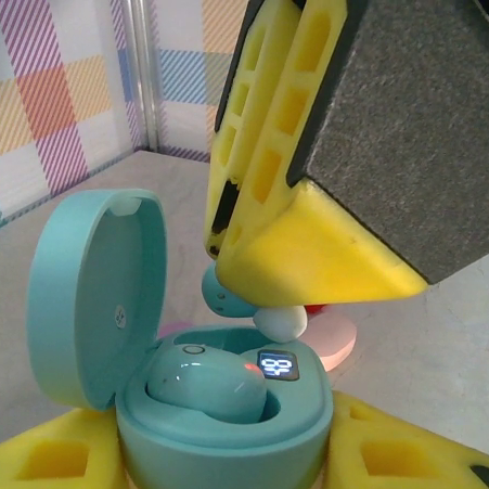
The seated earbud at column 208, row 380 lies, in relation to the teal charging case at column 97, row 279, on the right side of it in the image.
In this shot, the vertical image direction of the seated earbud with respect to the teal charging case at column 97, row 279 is down.
